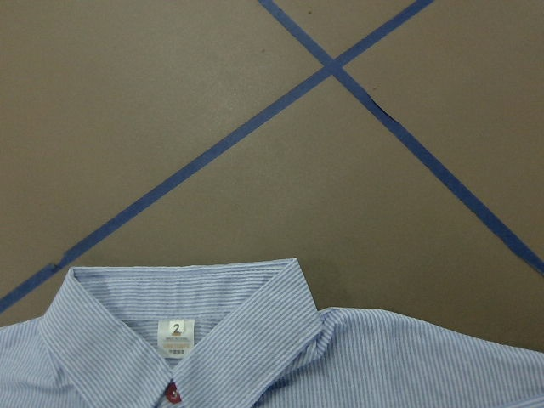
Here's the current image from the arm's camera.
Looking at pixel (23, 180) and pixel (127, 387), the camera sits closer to pixel (127, 387).
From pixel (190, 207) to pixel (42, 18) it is 10 inches.
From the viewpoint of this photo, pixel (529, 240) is 10 inches away.
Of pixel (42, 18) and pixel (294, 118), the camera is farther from pixel (42, 18).
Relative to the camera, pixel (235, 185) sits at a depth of 12 inches.
